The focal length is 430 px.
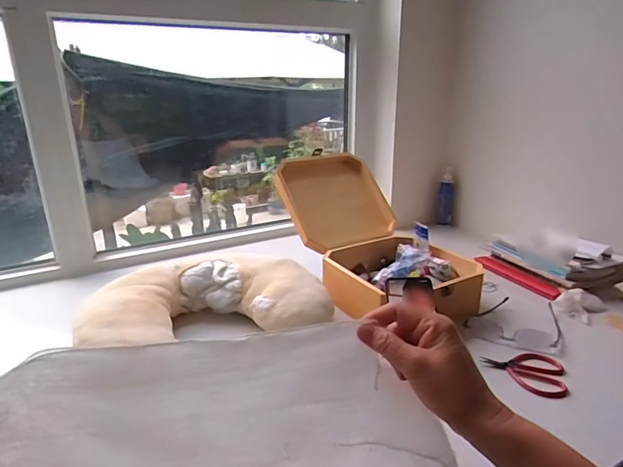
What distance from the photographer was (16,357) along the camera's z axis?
1.14 metres

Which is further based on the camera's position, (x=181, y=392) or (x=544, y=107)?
(x=544, y=107)

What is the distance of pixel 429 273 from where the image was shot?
854 millimetres

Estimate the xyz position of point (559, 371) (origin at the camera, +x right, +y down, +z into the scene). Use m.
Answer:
(0.373, 0.208, 0.642)

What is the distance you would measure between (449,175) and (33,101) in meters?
1.04

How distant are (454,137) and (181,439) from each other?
1.17 meters

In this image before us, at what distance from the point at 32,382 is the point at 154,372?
0.08 metres

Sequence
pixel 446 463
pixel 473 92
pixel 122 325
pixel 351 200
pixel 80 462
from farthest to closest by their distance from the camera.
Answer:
pixel 473 92
pixel 351 200
pixel 122 325
pixel 446 463
pixel 80 462

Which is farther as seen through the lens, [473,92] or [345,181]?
[473,92]

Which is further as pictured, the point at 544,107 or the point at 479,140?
the point at 479,140

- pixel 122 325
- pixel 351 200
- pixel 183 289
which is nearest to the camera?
pixel 122 325

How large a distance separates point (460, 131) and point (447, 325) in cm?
103.3

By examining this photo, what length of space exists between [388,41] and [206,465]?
1.08 m

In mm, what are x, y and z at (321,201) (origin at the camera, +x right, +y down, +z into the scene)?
(25, -78, 1054)

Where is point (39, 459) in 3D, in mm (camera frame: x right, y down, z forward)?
(-198, 165, 311)

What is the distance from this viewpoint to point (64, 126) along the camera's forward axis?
0.89 metres

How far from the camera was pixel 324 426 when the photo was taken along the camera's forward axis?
0.38 metres

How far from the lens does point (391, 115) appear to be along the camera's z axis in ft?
3.90

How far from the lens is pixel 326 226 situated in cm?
104.3

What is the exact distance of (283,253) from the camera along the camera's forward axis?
92.2cm

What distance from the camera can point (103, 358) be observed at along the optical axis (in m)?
0.33

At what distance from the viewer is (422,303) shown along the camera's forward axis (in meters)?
0.67

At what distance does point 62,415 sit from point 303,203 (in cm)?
78.1
